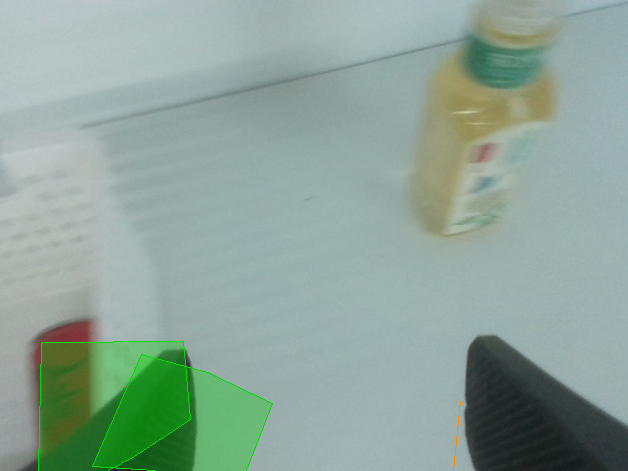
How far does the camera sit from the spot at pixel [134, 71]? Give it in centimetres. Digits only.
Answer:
45.8
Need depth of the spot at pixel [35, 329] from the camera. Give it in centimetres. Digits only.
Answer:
38.7
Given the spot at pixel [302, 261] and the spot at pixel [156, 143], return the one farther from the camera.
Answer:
spot at pixel [156, 143]
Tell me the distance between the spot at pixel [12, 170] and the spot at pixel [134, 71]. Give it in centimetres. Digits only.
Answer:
17.1
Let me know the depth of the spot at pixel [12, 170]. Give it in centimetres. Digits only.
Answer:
31.5
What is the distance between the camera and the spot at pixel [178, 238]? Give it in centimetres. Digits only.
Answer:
45.5
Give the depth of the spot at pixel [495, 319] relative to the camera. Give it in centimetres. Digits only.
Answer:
40.1
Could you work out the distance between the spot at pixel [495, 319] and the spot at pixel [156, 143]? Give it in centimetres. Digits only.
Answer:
30.8
